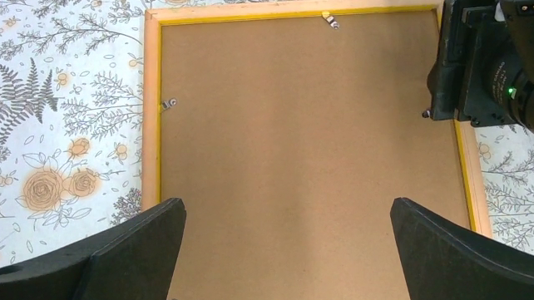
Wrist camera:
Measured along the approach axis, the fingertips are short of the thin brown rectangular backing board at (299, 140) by 173 millimetres.
